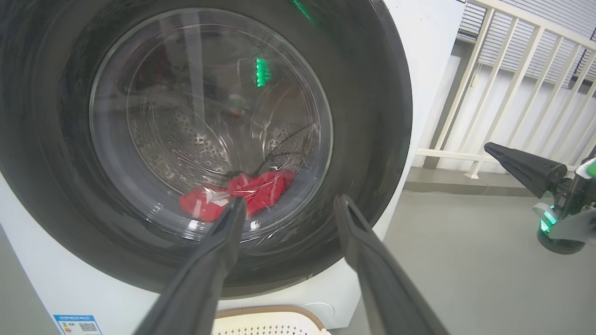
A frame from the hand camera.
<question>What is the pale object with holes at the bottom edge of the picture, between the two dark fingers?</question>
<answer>A plastic basket</answer>
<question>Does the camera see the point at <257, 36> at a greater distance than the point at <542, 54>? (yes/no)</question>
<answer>no</answer>
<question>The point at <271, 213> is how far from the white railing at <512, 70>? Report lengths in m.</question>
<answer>1.650 m</answer>
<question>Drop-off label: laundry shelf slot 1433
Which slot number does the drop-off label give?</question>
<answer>The label gives slot 1433.</answer>
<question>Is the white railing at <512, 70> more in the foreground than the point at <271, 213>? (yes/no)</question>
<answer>no</answer>
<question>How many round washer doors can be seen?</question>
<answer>One</answer>
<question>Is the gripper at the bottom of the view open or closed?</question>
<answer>It is open</answer>
